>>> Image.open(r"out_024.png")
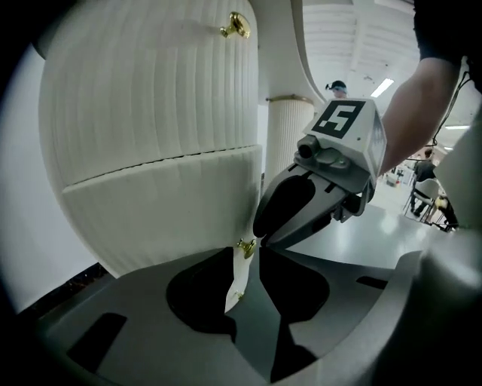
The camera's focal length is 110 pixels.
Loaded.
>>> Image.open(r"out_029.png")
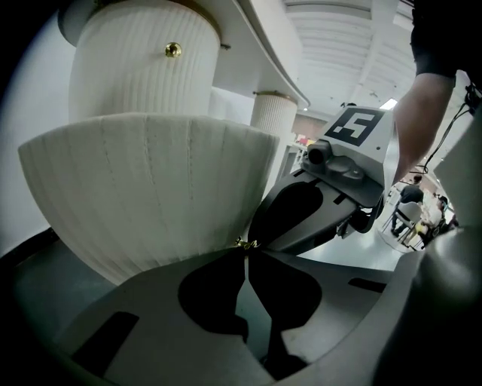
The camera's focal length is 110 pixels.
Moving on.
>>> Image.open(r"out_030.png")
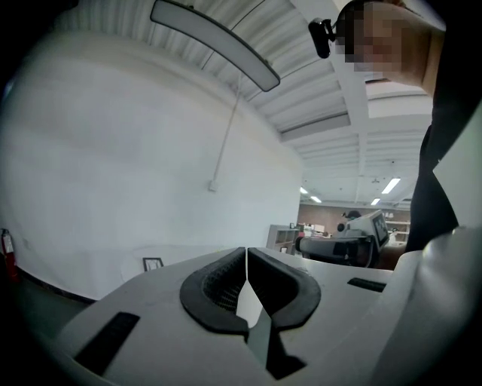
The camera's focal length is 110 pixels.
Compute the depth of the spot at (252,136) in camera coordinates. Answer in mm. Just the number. 1367
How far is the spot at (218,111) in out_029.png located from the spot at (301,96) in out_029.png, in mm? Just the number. 588
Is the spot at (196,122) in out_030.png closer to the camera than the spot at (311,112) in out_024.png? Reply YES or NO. NO
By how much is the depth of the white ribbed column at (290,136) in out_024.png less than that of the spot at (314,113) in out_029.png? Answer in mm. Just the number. 3254
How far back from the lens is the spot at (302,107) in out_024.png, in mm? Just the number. 522
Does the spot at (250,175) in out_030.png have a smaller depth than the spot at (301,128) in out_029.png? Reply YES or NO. YES
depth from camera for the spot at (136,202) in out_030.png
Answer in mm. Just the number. 672
